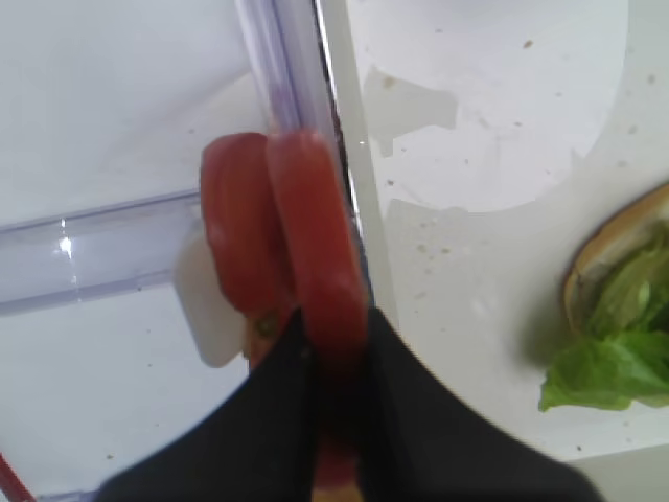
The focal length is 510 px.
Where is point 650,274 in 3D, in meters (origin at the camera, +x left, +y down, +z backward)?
(-0.105, 0.016, -0.171)

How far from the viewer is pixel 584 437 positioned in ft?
0.785

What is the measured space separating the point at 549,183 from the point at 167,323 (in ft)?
0.511

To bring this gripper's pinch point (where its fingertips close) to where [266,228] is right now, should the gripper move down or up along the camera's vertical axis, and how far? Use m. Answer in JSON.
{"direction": "up", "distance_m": 0.027}

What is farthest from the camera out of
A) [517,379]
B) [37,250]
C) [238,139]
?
[517,379]

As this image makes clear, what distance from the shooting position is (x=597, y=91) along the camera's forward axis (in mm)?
169

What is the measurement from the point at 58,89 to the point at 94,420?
145 millimetres

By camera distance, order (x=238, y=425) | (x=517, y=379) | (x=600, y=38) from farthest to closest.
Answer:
(x=517, y=379) → (x=600, y=38) → (x=238, y=425)

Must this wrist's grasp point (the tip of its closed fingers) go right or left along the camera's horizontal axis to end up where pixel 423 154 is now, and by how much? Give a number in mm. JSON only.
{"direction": "right", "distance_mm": 30}

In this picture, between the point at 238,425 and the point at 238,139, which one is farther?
the point at 238,139

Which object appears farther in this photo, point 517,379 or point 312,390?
point 517,379

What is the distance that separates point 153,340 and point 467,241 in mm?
132

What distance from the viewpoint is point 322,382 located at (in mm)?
99

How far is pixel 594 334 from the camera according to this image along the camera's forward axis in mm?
176

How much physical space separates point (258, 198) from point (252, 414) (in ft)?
0.200

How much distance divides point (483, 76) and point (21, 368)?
0.702ft

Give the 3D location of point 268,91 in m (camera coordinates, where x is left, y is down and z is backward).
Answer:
(0.022, -0.044, -0.168)

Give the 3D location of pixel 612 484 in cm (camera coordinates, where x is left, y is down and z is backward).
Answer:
(-13.3, 12.4, -24.7)

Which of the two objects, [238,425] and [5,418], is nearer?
[238,425]

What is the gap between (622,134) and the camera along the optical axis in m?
0.176

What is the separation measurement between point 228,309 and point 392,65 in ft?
0.300

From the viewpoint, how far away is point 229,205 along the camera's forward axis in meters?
0.121

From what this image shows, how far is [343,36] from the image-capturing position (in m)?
0.160

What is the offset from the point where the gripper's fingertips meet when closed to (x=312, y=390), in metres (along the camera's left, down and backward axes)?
(0.005, 0.001, 0.030)

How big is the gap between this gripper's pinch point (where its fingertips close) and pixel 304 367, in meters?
0.034

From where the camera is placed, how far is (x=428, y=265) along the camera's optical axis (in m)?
0.197

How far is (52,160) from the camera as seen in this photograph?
0.176m
